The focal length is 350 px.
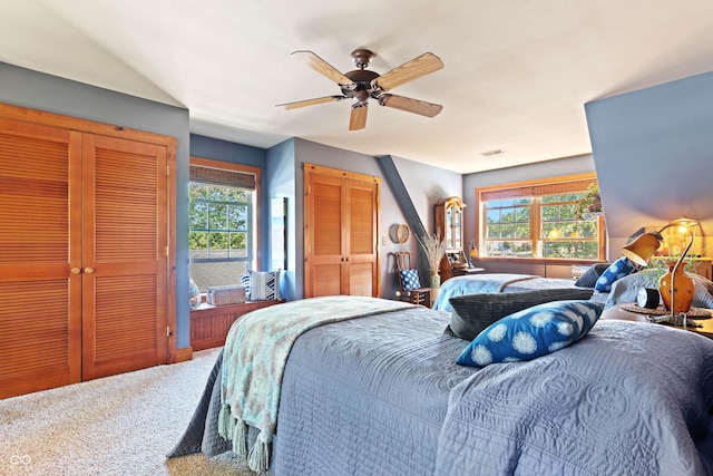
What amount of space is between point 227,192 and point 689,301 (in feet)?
15.2

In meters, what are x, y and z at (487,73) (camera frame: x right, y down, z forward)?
(1.03, -1.30, 2.75)

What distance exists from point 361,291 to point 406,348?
383 cm

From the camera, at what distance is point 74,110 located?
113 inches

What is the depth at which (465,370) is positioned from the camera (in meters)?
1.13

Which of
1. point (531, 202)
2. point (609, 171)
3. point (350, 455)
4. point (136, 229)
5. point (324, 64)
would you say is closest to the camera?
point (350, 455)

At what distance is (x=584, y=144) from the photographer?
15.3 feet

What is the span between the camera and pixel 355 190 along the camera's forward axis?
202 inches

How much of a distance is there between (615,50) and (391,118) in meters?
1.98

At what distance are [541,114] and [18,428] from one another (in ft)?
16.1

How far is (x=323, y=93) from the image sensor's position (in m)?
3.17

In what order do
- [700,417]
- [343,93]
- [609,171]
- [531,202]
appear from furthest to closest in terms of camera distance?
[531,202] → [609,171] → [343,93] → [700,417]

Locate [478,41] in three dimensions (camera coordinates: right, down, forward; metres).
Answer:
(0.82, -1.31, 2.34)

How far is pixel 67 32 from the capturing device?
255cm

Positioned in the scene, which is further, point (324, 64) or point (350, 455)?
point (324, 64)

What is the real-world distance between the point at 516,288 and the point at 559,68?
2.09m

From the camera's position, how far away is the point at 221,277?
4.67 metres

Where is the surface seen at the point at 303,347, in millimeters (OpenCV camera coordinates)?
(-227, 468, 1500)

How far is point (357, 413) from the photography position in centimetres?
119

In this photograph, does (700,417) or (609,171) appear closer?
(700,417)

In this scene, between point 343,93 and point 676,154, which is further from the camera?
point 676,154

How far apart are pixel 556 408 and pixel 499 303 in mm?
546

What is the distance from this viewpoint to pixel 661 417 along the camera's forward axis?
73cm
